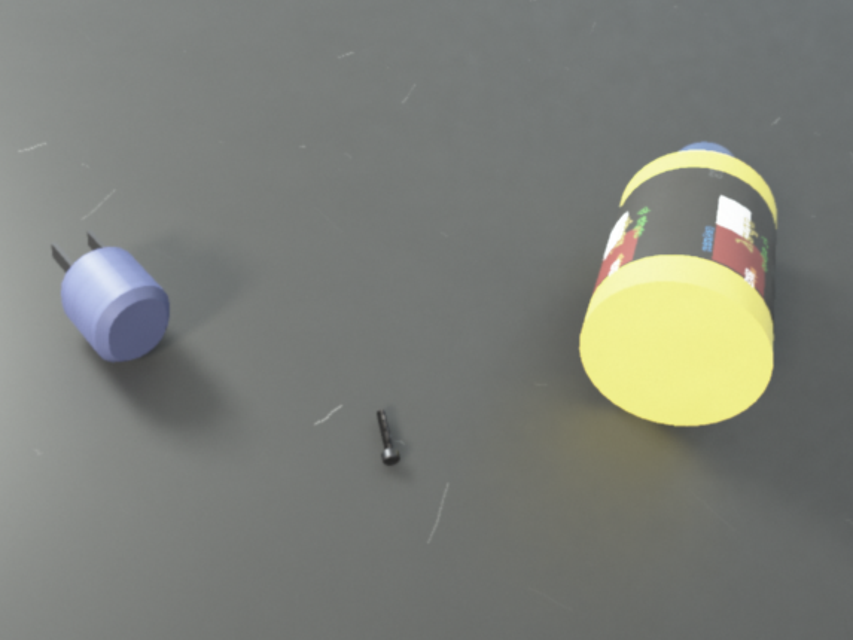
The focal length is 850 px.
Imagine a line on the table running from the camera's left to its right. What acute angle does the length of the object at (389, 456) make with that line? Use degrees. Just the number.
77
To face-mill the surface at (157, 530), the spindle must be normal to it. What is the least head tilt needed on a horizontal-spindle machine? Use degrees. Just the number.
90
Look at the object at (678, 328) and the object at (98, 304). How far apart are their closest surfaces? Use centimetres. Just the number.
13.9
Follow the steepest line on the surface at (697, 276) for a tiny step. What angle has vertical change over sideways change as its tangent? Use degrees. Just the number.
8
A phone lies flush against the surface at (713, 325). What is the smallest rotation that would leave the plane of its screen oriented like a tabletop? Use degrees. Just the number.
90
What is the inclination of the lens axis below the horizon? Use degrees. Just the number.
42
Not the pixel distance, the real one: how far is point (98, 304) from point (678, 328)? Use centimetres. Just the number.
18.4
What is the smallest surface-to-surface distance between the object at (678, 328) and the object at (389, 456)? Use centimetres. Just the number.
7.2
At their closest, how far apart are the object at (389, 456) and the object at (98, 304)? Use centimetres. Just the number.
7.5
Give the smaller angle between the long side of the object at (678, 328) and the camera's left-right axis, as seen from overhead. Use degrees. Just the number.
71
